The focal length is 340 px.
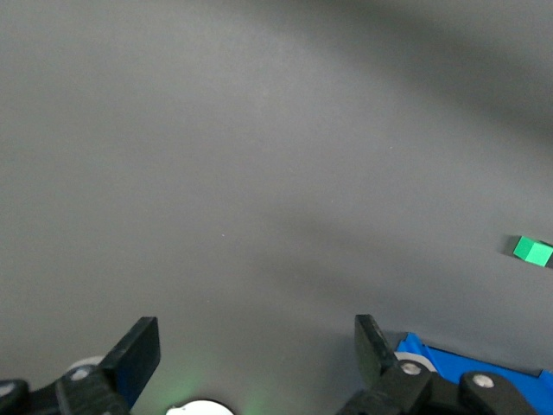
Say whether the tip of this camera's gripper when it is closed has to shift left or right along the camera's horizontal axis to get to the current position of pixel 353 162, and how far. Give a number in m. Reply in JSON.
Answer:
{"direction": "right", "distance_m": 0.140}

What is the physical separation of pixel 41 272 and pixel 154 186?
1.031 feet

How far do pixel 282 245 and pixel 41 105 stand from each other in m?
0.509

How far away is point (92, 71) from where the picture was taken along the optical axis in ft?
1.909

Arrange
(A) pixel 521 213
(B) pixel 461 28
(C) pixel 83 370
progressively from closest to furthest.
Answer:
(C) pixel 83 370, (B) pixel 461 28, (A) pixel 521 213

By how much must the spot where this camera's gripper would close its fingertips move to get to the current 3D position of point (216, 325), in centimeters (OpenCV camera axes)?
(-11.7, 17.0, 51.5)

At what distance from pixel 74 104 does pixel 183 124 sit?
7.99 inches

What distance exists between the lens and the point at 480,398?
0.295ft

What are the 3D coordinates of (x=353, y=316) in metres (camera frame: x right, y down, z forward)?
(0.145, 0.206, 0.651)

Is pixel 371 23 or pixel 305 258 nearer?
pixel 371 23

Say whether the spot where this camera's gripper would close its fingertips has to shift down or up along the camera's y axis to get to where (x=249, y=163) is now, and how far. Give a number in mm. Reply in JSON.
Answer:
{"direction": "up", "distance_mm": 147}

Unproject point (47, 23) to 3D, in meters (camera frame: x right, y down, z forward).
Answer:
(-0.397, -0.320, 0.568)

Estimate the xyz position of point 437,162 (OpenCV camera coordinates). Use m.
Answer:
(0.272, -0.084, 0.573)

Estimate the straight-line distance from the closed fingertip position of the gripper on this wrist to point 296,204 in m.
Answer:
0.453

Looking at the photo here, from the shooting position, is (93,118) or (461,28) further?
(93,118)

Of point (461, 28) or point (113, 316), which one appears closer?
point (461, 28)

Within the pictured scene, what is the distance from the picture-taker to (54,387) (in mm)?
105

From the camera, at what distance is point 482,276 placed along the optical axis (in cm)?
61.4

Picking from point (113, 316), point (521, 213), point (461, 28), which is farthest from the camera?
point (113, 316)

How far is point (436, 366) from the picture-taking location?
0.578 meters

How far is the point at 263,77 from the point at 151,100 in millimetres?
201

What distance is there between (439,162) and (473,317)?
309 millimetres

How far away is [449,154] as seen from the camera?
0.569 m

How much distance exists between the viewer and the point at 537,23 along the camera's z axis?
20.25 inches

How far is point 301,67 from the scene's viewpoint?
55.4 centimetres

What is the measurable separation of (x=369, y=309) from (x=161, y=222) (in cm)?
43.3

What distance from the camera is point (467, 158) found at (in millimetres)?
568
